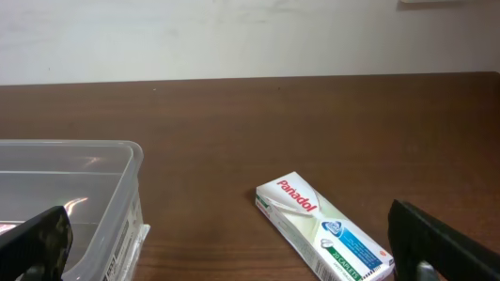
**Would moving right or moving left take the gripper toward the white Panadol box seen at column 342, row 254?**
Right.

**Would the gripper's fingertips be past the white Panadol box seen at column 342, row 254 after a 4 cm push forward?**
No.

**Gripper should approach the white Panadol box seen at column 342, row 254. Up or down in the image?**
Down.

